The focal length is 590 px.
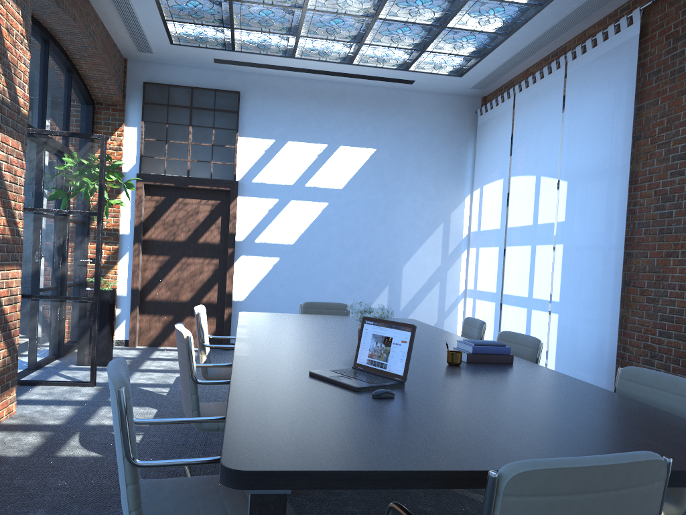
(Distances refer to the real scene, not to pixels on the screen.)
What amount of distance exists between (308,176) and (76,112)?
3182 mm

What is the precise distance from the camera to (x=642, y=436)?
6.76 feet

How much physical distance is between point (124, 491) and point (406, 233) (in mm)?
7319

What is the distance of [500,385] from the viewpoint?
2835mm

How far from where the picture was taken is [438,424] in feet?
6.78

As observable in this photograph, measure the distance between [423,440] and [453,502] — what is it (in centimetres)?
181

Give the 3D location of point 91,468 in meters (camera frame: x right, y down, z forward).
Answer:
(-1.55, 1.15, 3.67)

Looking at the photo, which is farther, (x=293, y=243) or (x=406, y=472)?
(x=293, y=243)

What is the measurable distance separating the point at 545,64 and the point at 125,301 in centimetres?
636

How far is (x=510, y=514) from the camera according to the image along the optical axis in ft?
4.46

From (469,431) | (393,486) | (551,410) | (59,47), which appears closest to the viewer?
(393,486)

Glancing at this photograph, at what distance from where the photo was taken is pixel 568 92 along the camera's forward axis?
21.2 ft

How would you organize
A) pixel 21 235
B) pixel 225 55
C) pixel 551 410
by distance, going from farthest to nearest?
pixel 225 55
pixel 21 235
pixel 551 410

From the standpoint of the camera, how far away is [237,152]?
8.55 m

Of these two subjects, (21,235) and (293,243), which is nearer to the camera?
(21,235)

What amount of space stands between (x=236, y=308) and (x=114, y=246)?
1890mm

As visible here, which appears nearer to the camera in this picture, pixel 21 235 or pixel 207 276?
pixel 21 235

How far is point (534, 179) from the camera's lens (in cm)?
713

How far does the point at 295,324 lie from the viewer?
5.00 m

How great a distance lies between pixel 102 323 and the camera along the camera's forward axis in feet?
22.5

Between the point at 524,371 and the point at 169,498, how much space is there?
1.98 meters

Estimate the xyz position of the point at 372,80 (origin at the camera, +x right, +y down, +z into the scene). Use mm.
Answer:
(430, -2891, 8570)

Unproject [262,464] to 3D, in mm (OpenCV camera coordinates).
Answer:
(-212, 484, 1570)
